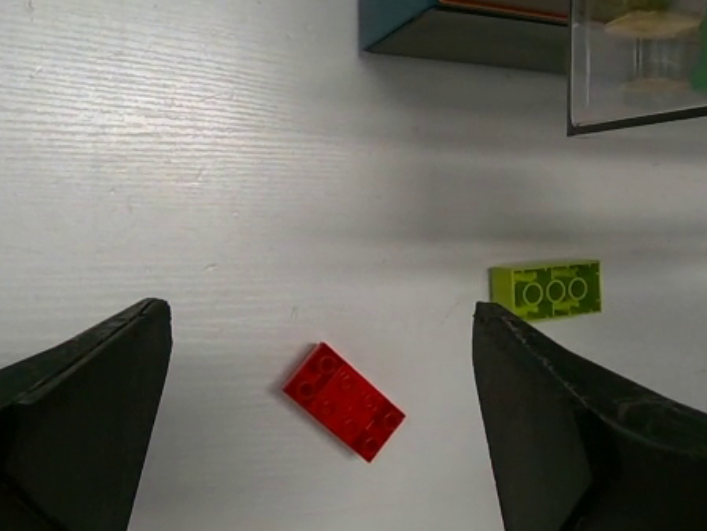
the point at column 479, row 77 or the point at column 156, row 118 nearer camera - the point at column 156, row 118
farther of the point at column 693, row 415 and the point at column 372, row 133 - the point at column 372, row 133
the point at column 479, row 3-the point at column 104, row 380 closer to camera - the point at column 104, row 380
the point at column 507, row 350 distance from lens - 11.9cm
